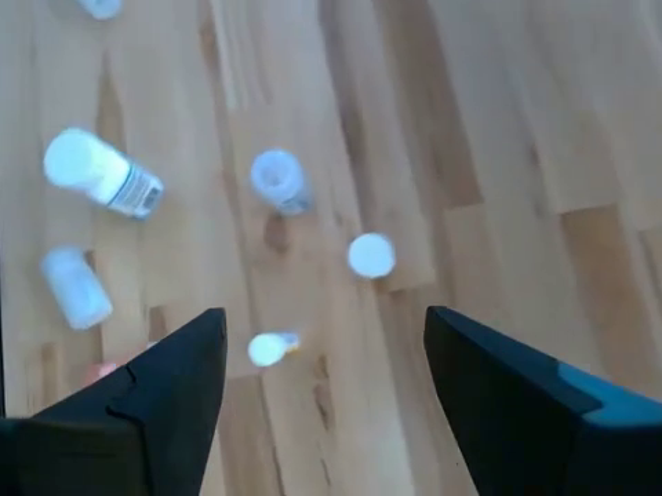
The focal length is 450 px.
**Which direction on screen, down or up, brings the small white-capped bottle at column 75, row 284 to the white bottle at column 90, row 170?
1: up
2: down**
1

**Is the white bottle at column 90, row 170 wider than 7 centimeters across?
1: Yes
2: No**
2

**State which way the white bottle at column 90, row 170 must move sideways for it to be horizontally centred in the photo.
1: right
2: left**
1

